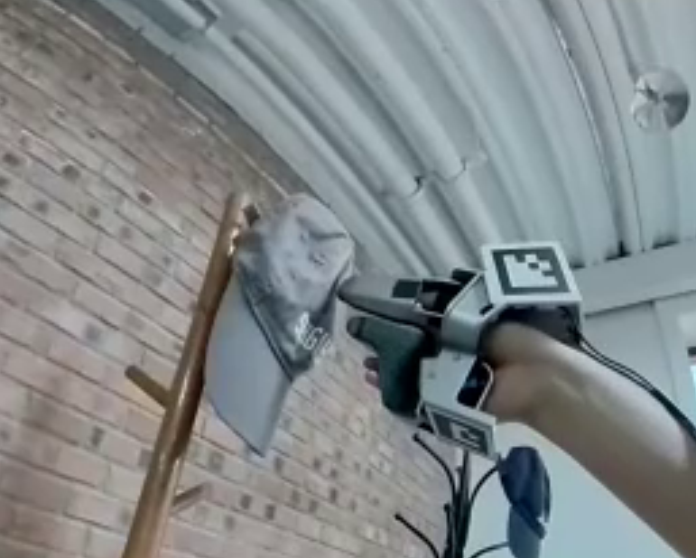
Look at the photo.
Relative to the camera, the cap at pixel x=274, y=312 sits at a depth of 34.7 cm.
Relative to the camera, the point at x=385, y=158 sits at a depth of 142.4 cm.
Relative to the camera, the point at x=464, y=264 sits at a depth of 180.0 cm.
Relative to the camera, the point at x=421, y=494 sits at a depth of 157.8 cm.
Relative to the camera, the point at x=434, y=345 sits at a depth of 35.3 cm.
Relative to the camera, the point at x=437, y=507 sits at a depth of 169.7 cm.
